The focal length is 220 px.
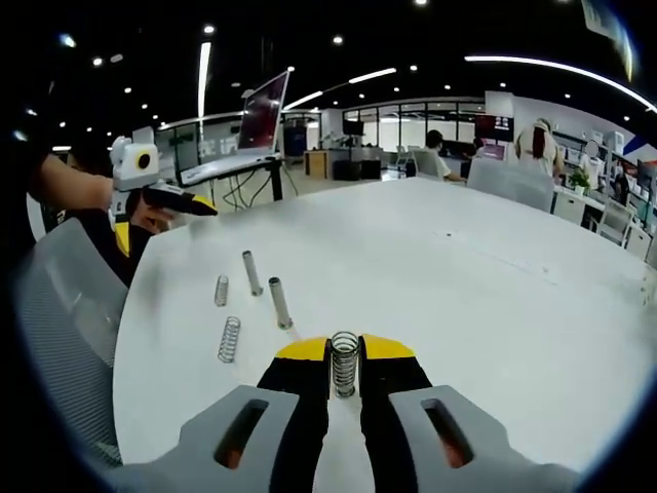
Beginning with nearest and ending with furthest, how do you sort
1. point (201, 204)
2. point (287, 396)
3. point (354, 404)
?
point (287, 396)
point (354, 404)
point (201, 204)

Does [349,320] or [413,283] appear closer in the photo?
[349,320]

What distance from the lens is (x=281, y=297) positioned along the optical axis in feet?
0.65

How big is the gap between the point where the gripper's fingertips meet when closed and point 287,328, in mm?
105

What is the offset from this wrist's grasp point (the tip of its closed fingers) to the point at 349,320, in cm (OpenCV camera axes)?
(0.9, 2.2, 9.3)

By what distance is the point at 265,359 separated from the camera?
0.560 feet

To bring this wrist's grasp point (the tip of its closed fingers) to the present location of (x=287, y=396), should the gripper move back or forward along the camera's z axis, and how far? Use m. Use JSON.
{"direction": "back", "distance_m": 0.071}

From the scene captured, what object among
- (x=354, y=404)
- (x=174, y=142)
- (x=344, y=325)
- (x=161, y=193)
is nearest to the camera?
(x=354, y=404)

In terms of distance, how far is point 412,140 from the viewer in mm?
5015

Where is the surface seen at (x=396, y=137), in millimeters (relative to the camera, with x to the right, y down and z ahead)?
(1593, -2781, 5178)

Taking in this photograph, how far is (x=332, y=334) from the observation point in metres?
0.20

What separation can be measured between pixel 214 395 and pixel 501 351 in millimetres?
270

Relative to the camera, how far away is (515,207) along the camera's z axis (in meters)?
0.61

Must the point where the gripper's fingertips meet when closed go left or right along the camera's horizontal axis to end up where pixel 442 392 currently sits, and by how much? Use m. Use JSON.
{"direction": "right", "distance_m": 0.030}

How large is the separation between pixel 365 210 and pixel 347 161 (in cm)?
464.6

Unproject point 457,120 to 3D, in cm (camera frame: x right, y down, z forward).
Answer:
(286.4, -287.7, 401.9)

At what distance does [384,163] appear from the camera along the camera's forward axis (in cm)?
539.5

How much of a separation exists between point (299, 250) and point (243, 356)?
221 mm

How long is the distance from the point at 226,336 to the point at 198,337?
0.122ft

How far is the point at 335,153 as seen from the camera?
4.78 m

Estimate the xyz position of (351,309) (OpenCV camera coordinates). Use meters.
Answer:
(0.016, 0.076, 0.235)

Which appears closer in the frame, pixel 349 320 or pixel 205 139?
pixel 349 320

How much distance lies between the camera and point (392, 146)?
530.5 centimetres

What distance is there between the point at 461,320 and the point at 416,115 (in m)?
5.97

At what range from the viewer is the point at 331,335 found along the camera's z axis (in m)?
0.20

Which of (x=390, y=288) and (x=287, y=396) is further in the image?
(x=390, y=288)

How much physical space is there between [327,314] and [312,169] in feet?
17.04
